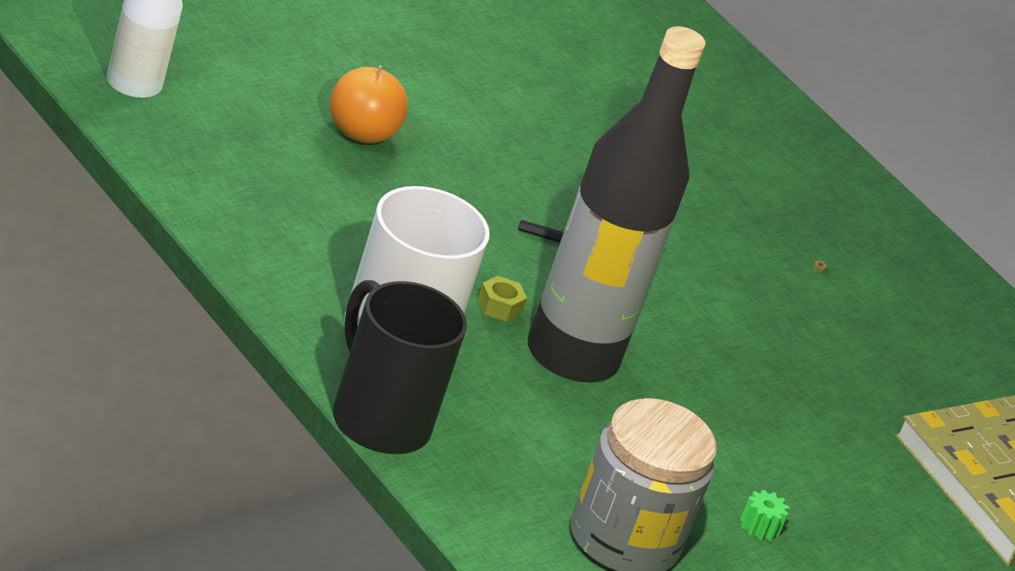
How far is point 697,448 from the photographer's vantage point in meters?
2.423

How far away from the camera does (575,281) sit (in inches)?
101.54

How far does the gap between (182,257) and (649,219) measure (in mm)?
372

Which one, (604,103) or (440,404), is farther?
(604,103)

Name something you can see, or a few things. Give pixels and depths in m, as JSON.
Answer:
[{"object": "mug", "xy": [396, 364], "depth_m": 2.447}, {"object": "nut", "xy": [502, 298], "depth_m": 2.657}]

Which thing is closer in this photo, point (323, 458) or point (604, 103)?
point (604, 103)

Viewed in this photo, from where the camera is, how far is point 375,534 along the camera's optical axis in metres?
3.626

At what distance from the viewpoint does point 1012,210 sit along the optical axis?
176.43 inches

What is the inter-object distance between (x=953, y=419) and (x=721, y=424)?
0.638ft

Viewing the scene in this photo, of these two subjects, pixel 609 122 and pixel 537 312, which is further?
pixel 609 122

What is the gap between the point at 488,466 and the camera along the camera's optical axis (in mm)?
2515

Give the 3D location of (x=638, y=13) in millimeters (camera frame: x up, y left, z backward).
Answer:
(249, -120, -3089)

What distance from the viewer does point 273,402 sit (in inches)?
138.27

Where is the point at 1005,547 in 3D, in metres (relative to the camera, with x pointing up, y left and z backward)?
(-0.201, -0.382, -2.590)

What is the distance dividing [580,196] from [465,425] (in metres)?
0.194

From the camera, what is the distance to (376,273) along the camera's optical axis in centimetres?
255.1

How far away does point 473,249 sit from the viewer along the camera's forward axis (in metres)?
2.588

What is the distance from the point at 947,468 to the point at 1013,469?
0.057 m
